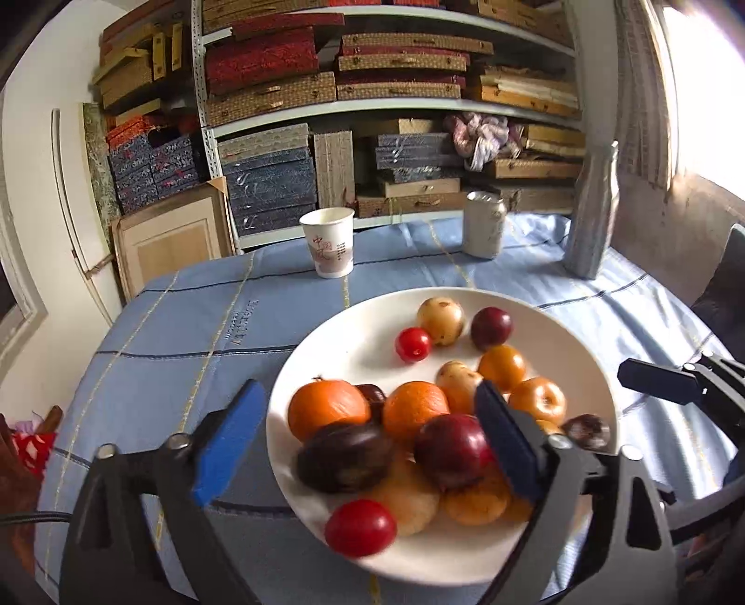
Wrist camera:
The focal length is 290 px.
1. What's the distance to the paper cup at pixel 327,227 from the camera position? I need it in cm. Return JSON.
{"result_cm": 34.2}
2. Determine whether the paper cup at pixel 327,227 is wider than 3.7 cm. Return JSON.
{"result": true}
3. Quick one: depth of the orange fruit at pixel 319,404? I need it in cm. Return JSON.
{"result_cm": 15.1}
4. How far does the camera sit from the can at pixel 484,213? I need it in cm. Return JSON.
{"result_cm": 36.4}
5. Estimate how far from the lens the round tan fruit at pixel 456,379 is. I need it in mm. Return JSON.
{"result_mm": 176}
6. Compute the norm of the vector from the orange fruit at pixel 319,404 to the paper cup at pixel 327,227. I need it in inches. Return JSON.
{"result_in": 9.7}
